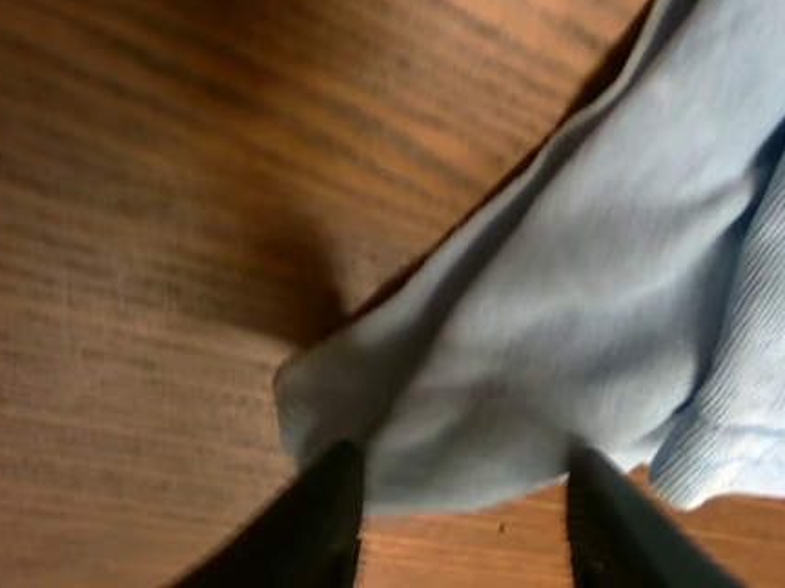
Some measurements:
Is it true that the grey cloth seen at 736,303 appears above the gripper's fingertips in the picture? yes
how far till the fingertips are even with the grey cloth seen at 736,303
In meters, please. 0.028 m
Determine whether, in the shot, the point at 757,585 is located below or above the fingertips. below
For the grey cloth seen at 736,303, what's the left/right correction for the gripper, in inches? 2.0 in to the right
